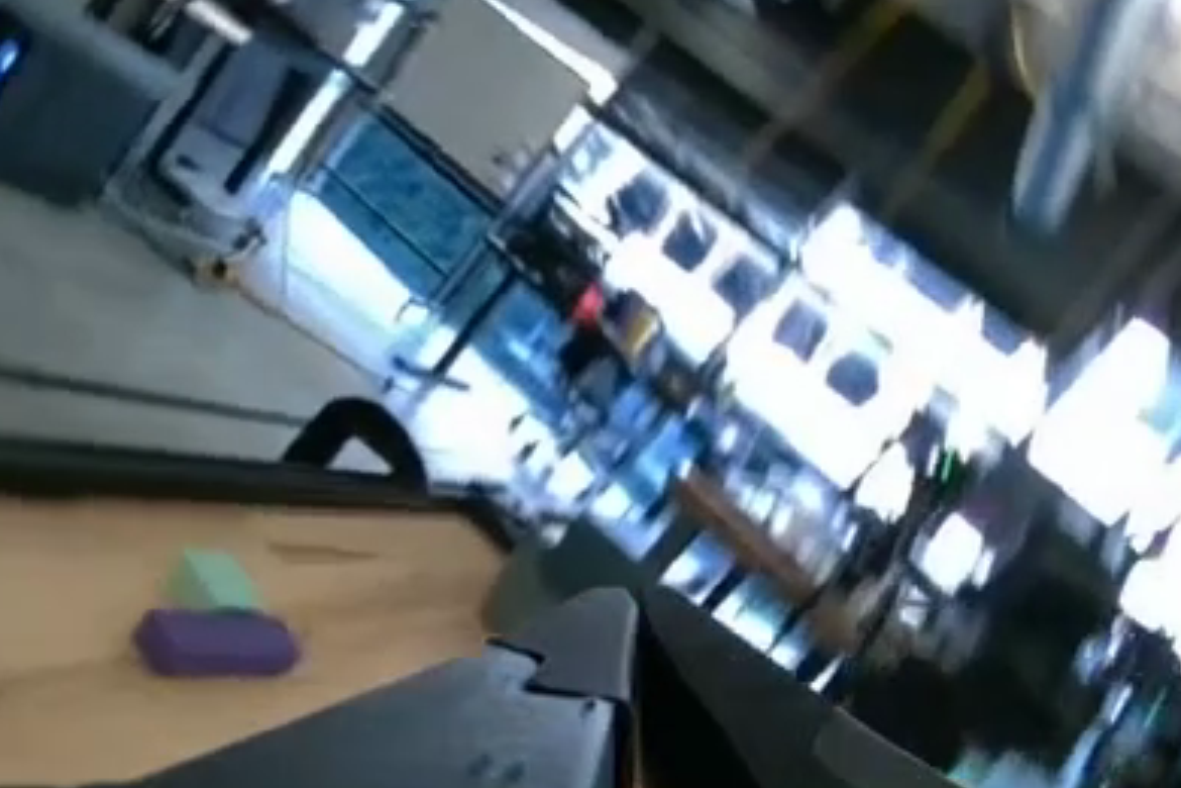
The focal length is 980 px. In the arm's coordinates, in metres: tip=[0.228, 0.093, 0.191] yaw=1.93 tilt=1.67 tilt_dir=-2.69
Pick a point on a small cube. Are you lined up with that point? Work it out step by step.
Small cube: pixel (198, 644)
Going straight down, the gripper lands: below the image
Offset right in the image: about -0.035 m
Offset up in the image: about 0.272 m
Image right, in the arm's axes = (cos(yaw), sin(yaw)) = (cos(1.93), sin(1.93)) = (-0.352, 0.936)
Image up, in the arm's axes = (-sin(yaw), cos(yaw)) = (-0.936, -0.352)
Move = offset right * image right + offset up * image up = -0.035 * (-0.352, 0.936) + 0.272 * (-0.936, -0.352) = (-0.242, -0.129) m
Target = tip + move = (0.228, 0.093) + (-0.242, -0.129) = (-0.014, -0.036) m
Length of the move = sqrt((-0.242)^2 + (-0.129)^2) = 0.274 m
Lined up (within 0.02 m)? 0.274 >= 0.02, so no
